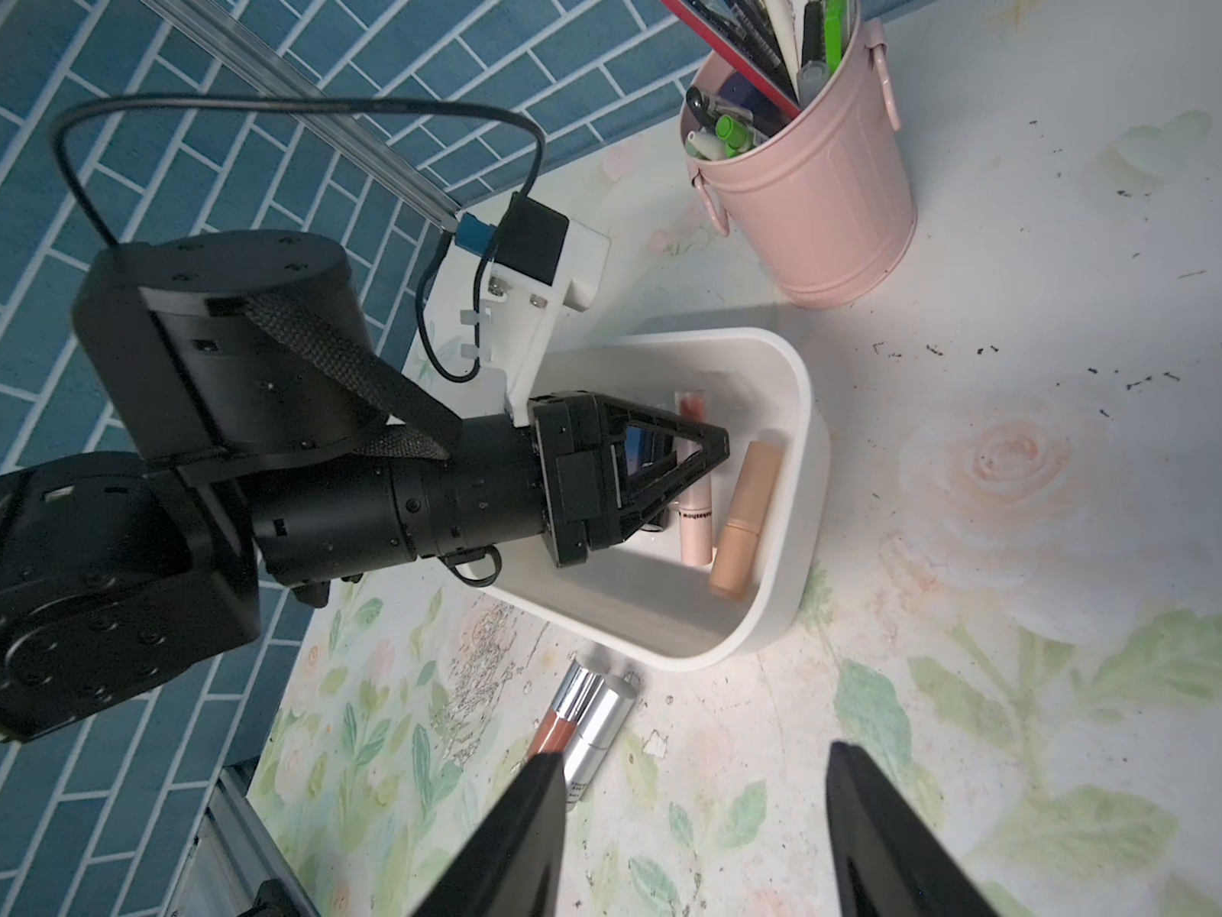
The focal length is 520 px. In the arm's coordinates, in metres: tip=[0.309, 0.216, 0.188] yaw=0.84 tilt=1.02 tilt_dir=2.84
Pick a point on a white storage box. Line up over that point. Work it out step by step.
White storage box: at (652, 600)
Where the gripper would land: (911, 747)
Offset right in the picture ≈ -0.146 m
Offset up in the picture ≈ 0.076 m
Picture right, in the arm's axes = (cos(yaw), sin(yaw)) = (cos(0.84), sin(0.84)) = (0.667, 0.745)
Picture up, in the arm's axes = (-sin(yaw), cos(yaw)) = (-0.745, 0.667)
Move = offset right × picture right + offset up × picture up = -0.146 × (0.667, 0.745) + 0.076 × (-0.745, 0.667) = (-0.154, -0.058) m
Target = tip + move = (0.309, 0.216) + (-0.154, -0.058) = (0.155, 0.158) m
Length of the move = √((-0.154)² + (-0.058)²) = 0.165 m
Lined up already (within 0.02 m)? 0.165 ≥ 0.02, so no
